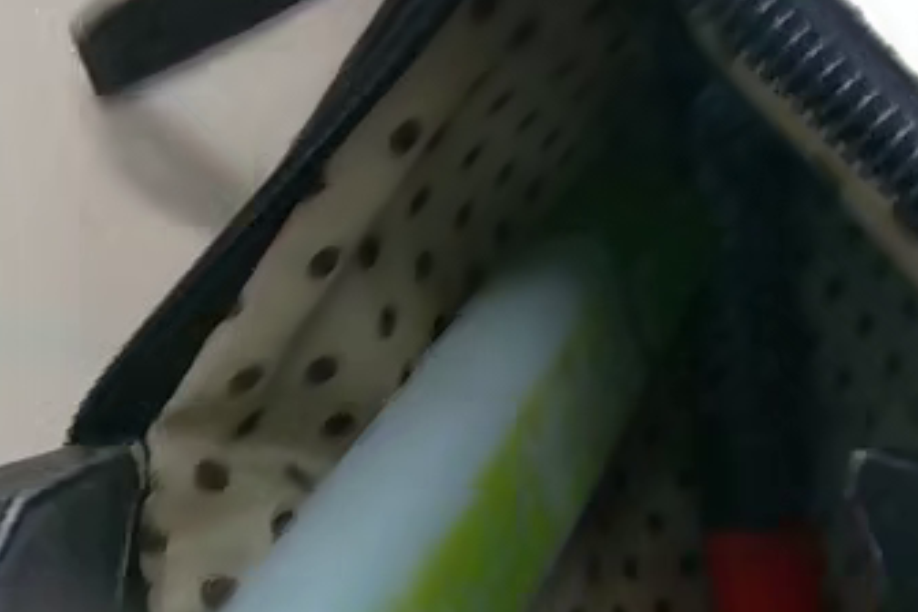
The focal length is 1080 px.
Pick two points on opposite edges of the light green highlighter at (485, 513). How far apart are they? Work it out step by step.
True size ≈ 2.3 cm
Opposite edges: (354, 445), (558, 551)
Apparent size = √((558 − 354)² + (551 − 445)²) = 230 px
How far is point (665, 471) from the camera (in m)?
0.131
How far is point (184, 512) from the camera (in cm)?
10.1
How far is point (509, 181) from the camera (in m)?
0.114
